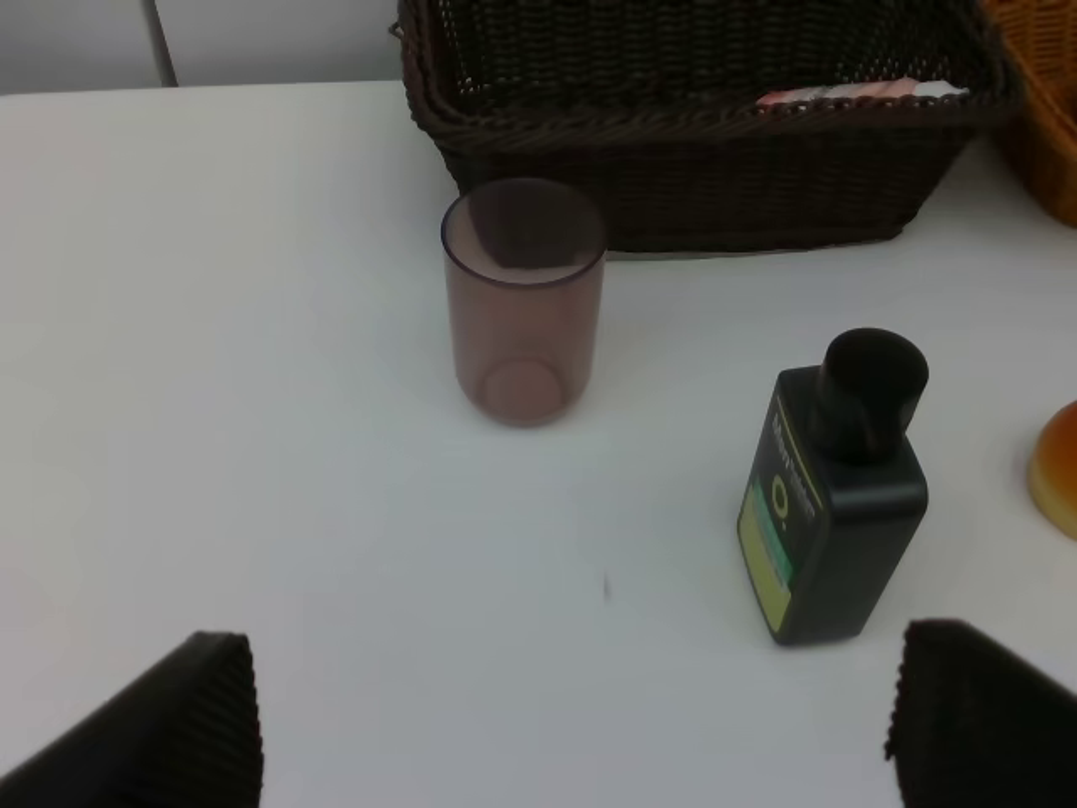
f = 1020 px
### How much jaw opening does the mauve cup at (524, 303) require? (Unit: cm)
Around 6.4 centimeters

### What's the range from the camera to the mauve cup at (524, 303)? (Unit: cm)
Around 40.4 centimeters

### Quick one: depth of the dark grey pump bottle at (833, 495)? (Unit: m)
Around 0.332 meters

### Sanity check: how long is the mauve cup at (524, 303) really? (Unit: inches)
Around 4.3 inches

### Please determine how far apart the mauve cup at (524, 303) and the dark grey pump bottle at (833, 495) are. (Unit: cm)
Around 14.3 centimeters

